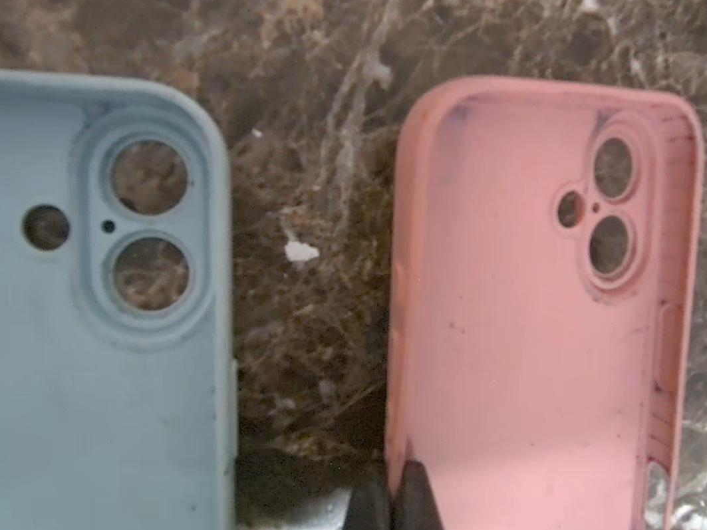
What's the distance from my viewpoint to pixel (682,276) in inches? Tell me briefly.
Pixel (682,276) sits 4.5 inches from the camera.

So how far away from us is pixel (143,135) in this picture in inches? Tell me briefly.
Pixel (143,135) has a depth from the camera of 3.4 inches.

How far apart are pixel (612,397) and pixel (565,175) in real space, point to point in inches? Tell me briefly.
As the crow flies, pixel (612,397) to pixel (565,175) is 2.2 inches.

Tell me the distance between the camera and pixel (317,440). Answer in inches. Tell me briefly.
Looking through the camera, pixel (317,440) is about 4.1 inches away.

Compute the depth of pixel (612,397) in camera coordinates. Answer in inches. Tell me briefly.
Pixel (612,397) has a depth from the camera of 4.5 inches.

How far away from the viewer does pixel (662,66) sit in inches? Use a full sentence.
Relative to the camera, pixel (662,66) sits at a depth of 4.6 inches.

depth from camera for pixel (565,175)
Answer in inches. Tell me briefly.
In camera coordinates, pixel (565,175) has a depth of 4.1 inches.

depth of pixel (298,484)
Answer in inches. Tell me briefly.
The camera's distance to pixel (298,484) comes out to 4.1 inches.

